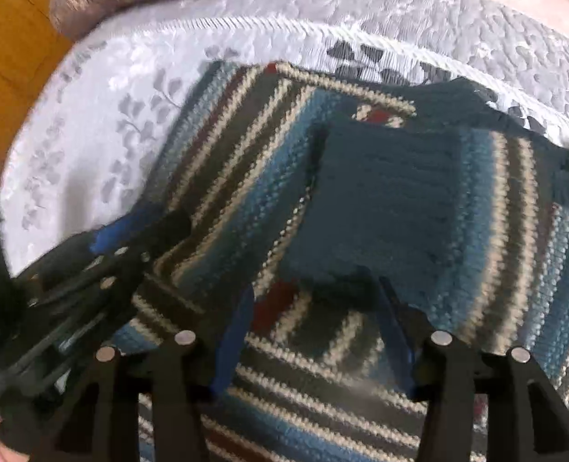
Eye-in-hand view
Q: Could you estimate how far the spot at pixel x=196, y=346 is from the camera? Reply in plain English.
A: I'd estimate 7.7 cm.
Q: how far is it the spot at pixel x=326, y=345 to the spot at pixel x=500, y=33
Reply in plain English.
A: My estimate is 30.6 cm.
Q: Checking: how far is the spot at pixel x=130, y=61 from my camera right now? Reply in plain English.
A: I'd say 28.5 cm.
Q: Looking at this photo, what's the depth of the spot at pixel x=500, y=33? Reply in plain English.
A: Roughly 15.5 cm from the viewpoint.
